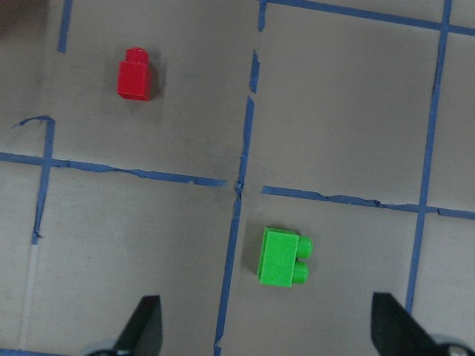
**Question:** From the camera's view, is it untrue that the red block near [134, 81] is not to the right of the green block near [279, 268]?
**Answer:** No

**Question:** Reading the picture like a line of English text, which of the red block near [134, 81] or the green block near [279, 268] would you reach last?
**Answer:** The green block

